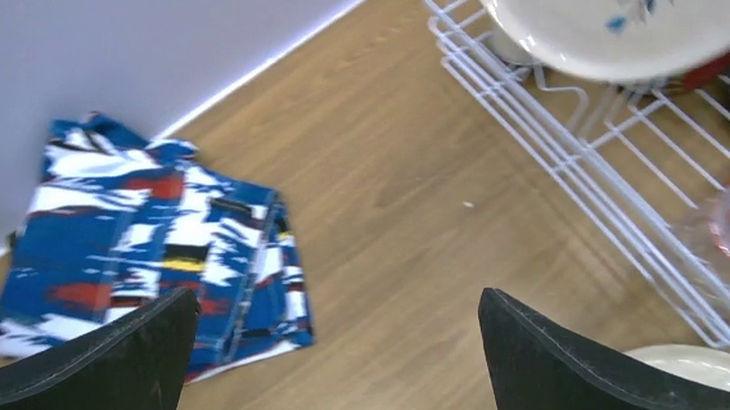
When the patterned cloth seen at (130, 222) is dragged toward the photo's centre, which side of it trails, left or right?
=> left
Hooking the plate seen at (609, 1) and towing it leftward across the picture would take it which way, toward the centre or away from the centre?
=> toward the centre
